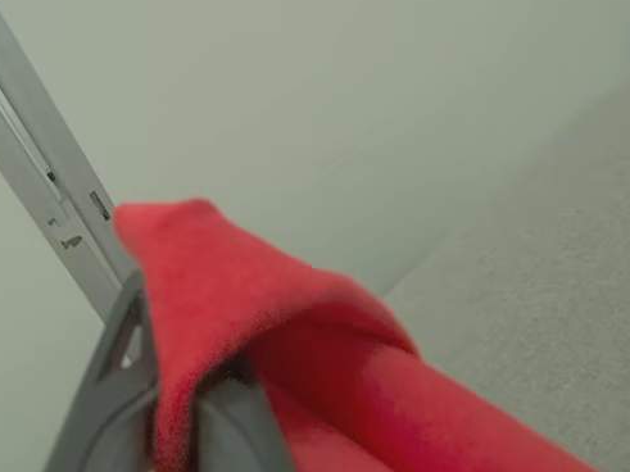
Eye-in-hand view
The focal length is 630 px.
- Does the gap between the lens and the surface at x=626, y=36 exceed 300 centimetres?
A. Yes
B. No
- B
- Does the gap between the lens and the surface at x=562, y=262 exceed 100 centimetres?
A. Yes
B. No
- B
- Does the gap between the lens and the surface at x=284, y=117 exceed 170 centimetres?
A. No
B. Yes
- A
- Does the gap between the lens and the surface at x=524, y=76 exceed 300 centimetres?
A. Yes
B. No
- B
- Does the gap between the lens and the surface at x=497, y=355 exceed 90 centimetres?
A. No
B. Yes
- A
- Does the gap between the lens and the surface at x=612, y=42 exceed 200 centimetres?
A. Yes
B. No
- B
